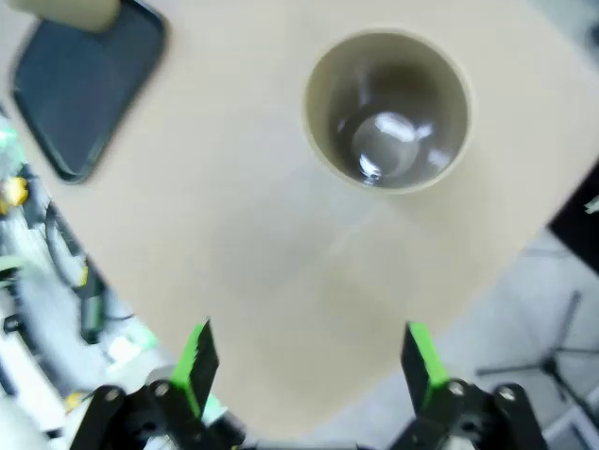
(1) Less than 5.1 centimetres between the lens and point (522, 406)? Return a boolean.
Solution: False
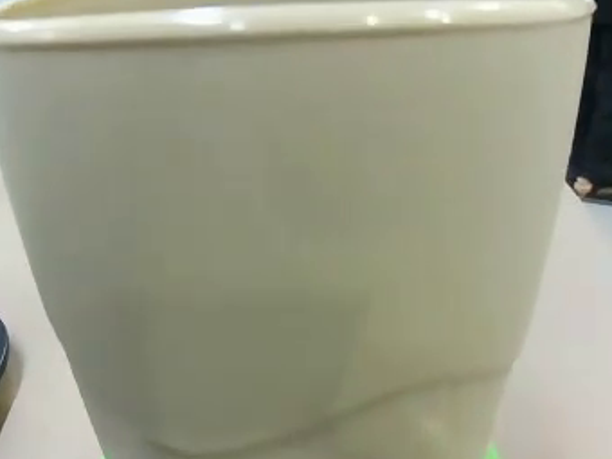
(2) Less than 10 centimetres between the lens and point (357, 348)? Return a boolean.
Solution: True
